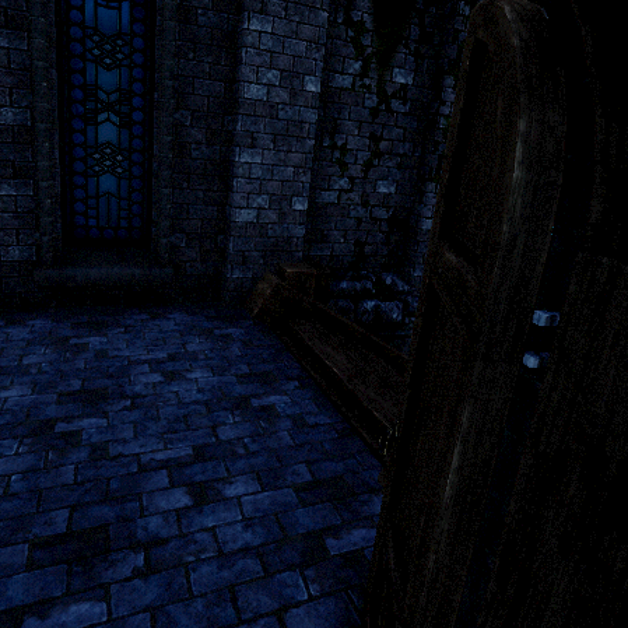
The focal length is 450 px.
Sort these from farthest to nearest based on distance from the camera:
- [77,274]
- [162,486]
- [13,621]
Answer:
[77,274] > [162,486] > [13,621]

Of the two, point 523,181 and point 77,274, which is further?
point 77,274

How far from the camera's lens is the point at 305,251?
6415mm

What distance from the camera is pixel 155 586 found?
2349 mm

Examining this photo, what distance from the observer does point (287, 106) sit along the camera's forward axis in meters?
5.24

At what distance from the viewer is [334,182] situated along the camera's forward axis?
20.3 feet

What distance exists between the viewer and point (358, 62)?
568 centimetres

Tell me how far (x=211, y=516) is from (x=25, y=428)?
1.60 m

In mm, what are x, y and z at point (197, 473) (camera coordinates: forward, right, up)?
(3097, -783, -1041)

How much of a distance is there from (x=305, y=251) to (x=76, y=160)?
10.5 ft

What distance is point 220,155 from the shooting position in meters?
5.41

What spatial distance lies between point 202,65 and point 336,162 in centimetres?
216

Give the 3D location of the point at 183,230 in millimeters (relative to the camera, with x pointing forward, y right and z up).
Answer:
(5576, -1674, 1100)

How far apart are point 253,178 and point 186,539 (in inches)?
160

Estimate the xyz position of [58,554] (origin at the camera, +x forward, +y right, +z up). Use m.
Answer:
(2.43, -1.34, -1.23)

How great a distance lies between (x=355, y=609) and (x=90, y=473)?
1.79 m

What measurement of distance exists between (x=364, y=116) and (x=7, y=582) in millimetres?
5934

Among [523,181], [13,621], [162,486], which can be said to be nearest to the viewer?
[523,181]

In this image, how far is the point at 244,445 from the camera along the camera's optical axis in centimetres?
342

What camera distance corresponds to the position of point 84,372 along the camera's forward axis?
405 centimetres

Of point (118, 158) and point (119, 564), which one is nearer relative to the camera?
point (119, 564)

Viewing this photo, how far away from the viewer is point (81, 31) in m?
4.67

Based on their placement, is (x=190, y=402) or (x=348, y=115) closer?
(x=190, y=402)
